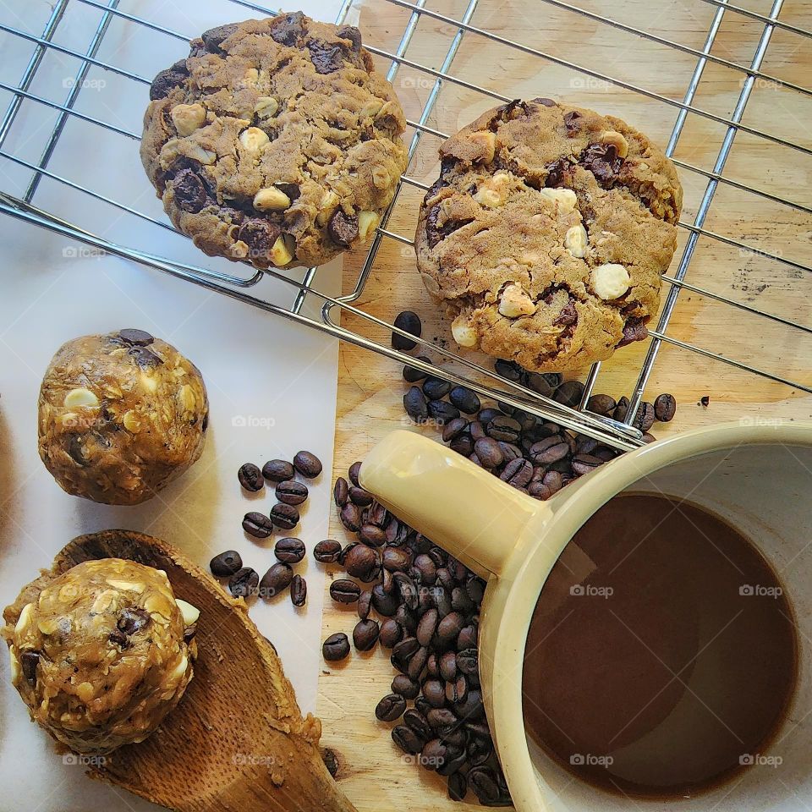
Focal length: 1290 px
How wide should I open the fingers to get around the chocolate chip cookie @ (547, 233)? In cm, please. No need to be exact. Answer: Around 7 cm, I'd say.
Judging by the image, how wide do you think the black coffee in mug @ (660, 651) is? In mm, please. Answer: Maybe 72 mm.
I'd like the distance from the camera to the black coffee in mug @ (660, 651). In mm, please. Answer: Estimated at 347 mm.
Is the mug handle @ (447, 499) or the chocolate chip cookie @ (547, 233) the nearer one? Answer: The nearer one is the mug handle.
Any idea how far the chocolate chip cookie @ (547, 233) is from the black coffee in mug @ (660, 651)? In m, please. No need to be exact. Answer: About 0.12 m apart.
